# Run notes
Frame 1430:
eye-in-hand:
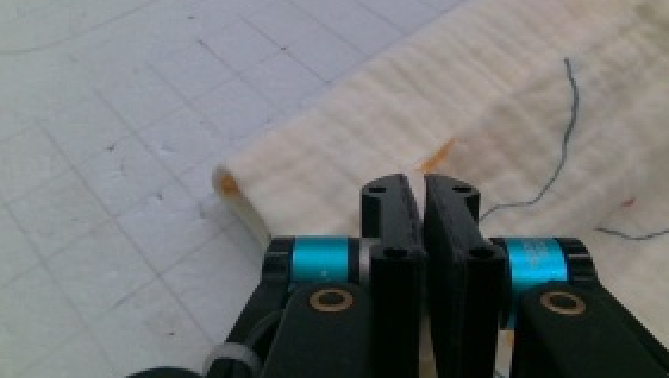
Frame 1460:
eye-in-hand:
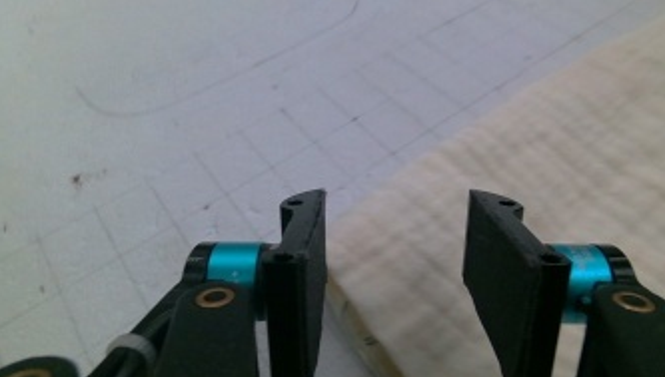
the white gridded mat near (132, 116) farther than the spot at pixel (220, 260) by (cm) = 10.5
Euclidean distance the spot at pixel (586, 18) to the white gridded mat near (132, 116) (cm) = 22.1
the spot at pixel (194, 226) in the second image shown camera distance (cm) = 15.1
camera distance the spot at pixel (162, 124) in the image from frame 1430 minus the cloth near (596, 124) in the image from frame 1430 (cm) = 2.2
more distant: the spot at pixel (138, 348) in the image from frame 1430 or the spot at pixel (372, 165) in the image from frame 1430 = spot at pixel (372, 165) in the image from frame 1430
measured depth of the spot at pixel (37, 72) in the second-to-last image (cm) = 18.1
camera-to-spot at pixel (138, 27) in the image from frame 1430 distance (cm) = 19.5
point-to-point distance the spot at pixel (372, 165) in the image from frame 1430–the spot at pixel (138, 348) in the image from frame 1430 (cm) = 7.5
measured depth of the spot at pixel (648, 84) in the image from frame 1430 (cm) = 15.7
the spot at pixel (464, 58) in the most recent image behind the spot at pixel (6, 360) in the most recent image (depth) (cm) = 7.4
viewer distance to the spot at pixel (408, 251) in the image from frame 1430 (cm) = 7.9
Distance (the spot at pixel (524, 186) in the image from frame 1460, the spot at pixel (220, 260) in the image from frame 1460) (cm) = 11.8
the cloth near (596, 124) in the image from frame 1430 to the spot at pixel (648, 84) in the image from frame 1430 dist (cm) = 3.2
